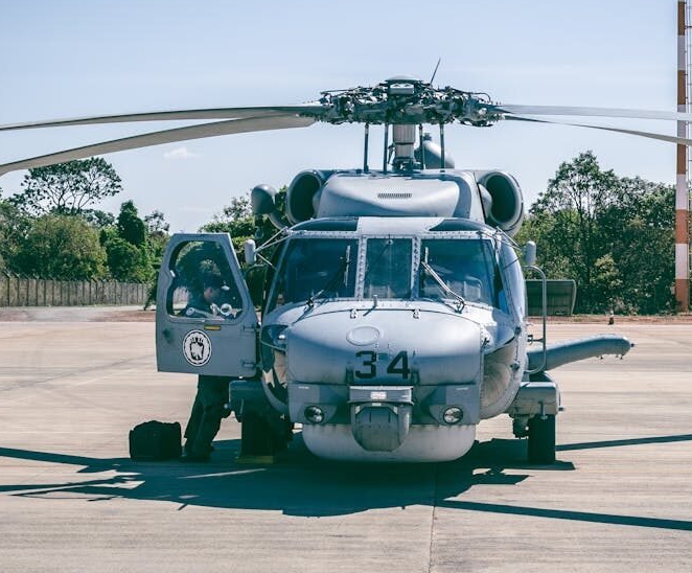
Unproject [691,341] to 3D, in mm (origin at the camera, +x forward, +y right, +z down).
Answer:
(34632, 10422, 1655)

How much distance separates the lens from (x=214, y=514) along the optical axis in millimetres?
8878

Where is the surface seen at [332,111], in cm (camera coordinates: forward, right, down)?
(1122, -12, -169)

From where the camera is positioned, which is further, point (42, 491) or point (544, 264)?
point (544, 264)

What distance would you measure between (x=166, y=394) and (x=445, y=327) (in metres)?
10.3

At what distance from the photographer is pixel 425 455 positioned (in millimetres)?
9213

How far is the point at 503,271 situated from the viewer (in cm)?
1080

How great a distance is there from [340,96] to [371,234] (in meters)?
1.44

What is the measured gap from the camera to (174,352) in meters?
11.0

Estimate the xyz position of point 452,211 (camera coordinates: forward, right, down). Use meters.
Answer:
(11.21, 1.03, -0.72)

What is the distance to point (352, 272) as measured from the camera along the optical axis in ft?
34.6

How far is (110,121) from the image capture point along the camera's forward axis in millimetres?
10393

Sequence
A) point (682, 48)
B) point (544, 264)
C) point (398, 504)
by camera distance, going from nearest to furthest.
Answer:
point (398, 504), point (682, 48), point (544, 264)

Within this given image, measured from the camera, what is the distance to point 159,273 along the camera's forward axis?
36.6 feet

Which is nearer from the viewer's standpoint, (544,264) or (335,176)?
(335,176)

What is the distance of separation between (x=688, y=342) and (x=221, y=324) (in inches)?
1017

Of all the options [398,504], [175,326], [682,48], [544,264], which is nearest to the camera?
[398,504]

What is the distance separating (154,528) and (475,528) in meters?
2.31

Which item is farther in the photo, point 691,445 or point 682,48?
point 682,48

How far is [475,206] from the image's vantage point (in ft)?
38.0

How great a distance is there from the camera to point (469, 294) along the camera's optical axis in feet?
34.4

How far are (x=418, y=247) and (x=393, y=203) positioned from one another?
0.72 meters

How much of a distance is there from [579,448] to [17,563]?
6.99m
